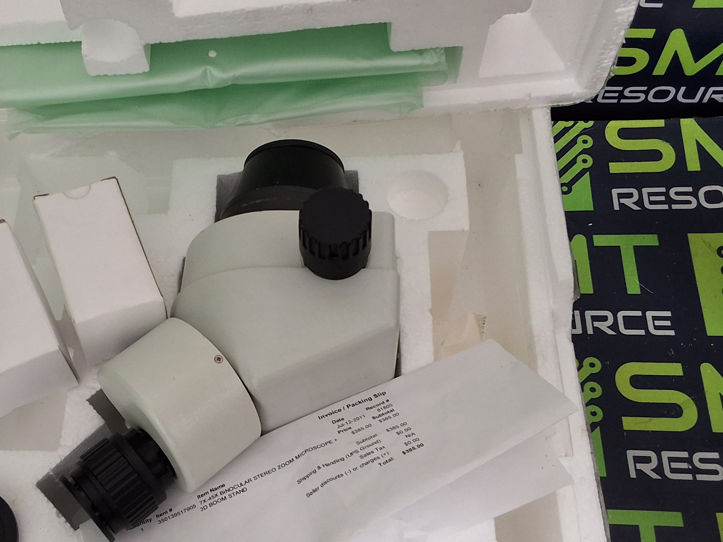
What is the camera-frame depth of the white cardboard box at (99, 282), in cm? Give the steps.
Edge pixels: (71, 190), (129, 345)
Physical size across the view ≈ 8.1 cm
Apparent size = √((129 - 71)² + (345 - 190)²) = 165 px
Focal length ≈ 910 px
Depth = focal length · physical size / apparent size = 910 · 8.1 / 165 = 44.7 cm
